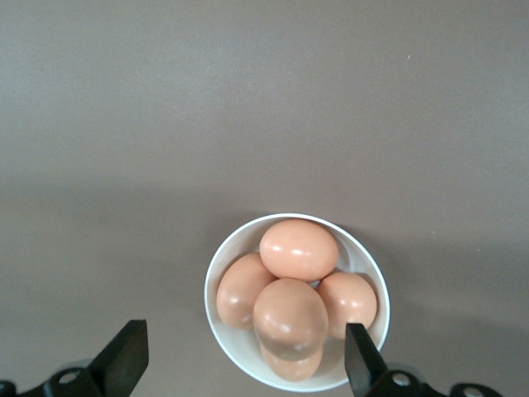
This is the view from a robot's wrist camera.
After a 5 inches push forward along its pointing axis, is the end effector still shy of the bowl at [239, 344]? no
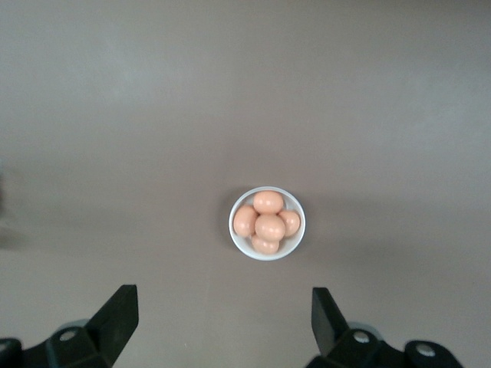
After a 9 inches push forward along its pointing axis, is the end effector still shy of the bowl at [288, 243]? yes
